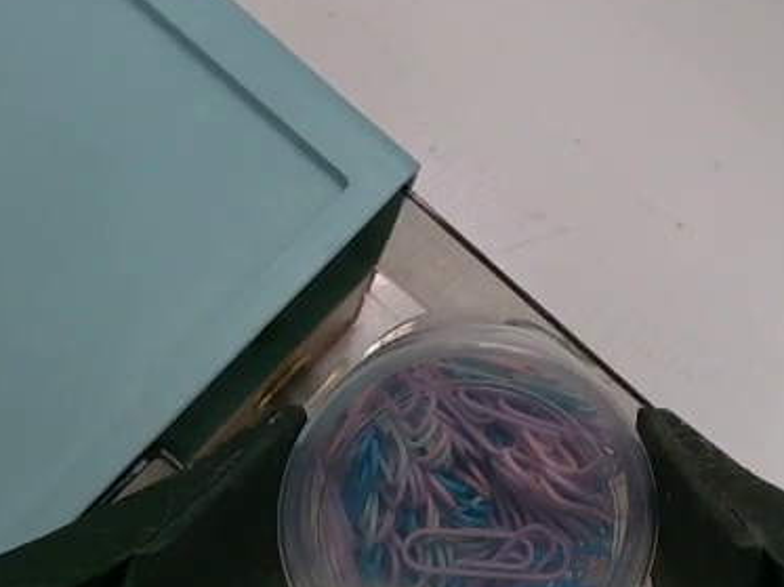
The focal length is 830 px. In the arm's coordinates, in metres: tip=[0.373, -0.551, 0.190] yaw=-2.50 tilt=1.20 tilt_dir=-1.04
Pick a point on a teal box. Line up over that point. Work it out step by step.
Teal box: pixel (97, 188)
Spot straight below the gripper: (469, 425)
Error right in the image ≈ -0.072 m
Error up in the image ≈ 0.047 m
Image right, in the arm's axes = (cos(yaw), sin(yaw)) = (cos(-2.50), sin(-2.50)) = (-0.801, -0.598)
Image up, in the arm's axes = (-sin(yaw), cos(yaw)) = (0.598, -0.801)
Move = error right * image right + error up * image up = -0.072 * (-0.801, -0.598) + 0.047 * (0.598, -0.801) = (0.086, 0.005) m
Target = tip + move = (0.373, -0.551) + (0.086, 0.005) = (0.459, -0.546) m
Distance to move = sqrt(0.086^2 + 0.005^2) = 0.086 m
Lined up to begin with (within 0.02 m)? 0.086 >= 0.02, so no
